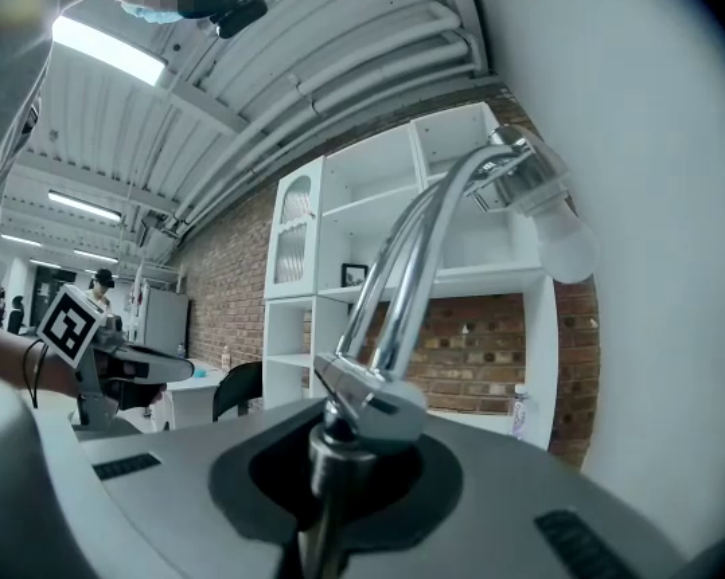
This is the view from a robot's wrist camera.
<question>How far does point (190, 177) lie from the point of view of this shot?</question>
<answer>6.1 feet</answer>
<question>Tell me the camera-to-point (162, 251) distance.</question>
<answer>9.7 feet</answer>
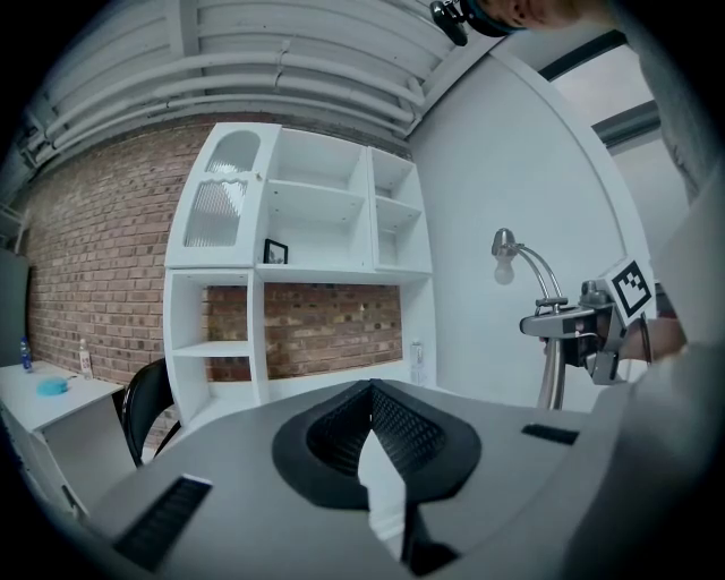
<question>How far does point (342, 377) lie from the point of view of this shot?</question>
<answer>2.5 feet</answer>
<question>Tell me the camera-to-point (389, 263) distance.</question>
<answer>3.1 feet</answer>
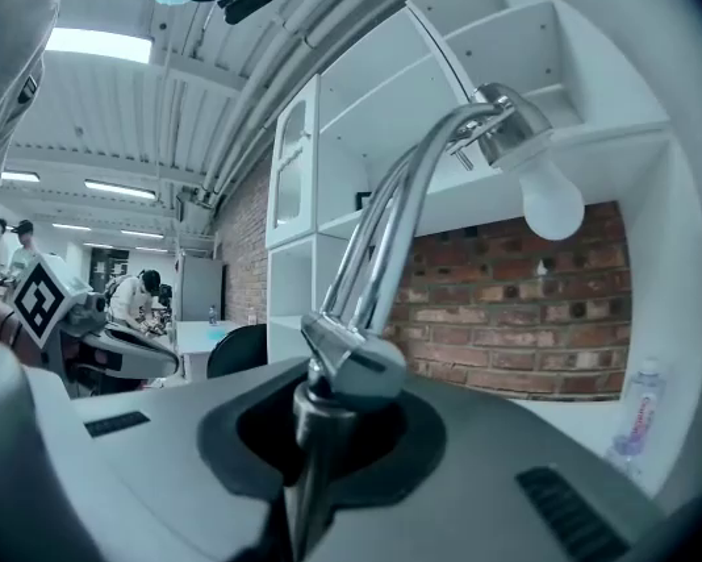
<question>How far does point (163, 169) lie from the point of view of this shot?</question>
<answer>6.2 feet</answer>
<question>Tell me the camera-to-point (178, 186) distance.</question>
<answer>7.9 feet</answer>
